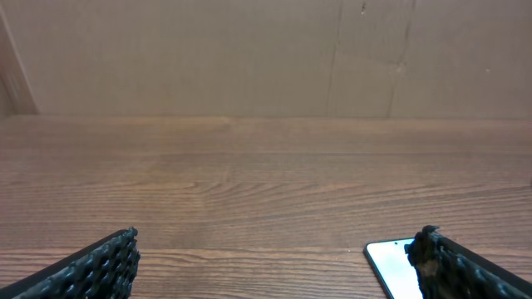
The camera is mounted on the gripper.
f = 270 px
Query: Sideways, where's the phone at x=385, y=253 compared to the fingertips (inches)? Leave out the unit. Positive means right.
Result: 5.1
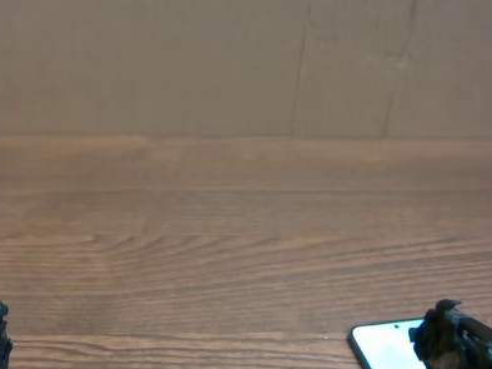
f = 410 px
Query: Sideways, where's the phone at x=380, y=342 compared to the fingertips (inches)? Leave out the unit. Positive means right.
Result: 5.1
